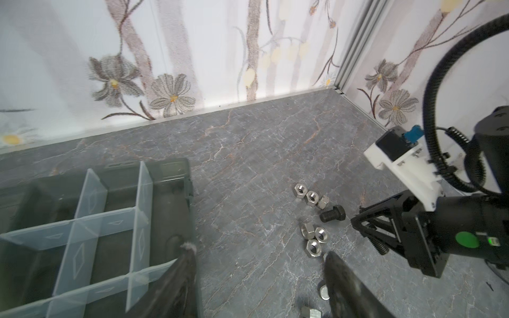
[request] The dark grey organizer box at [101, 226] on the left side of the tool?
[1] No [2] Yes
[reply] [2] Yes
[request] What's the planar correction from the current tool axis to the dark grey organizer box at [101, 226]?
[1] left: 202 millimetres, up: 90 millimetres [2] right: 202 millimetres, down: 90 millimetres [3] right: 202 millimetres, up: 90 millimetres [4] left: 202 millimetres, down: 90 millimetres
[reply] [4] left: 202 millimetres, down: 90 millimetres
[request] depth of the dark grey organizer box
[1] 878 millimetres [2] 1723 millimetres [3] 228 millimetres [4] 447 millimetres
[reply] [3] 228 millimetres
